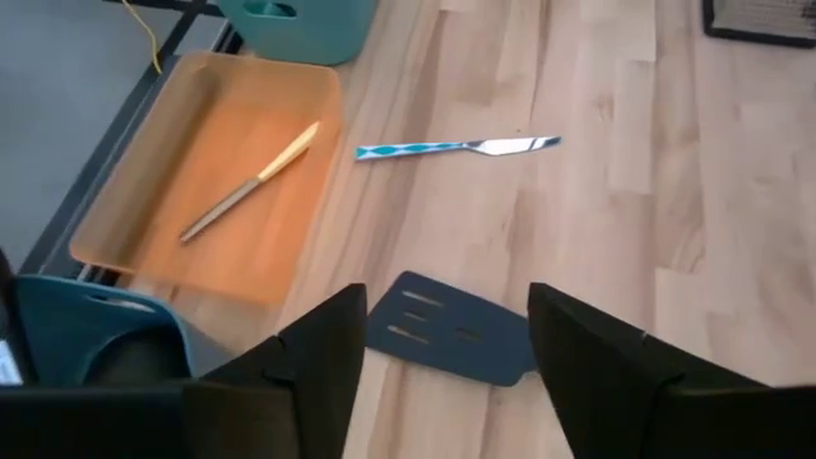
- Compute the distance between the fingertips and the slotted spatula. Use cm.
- 26.9 centimetres
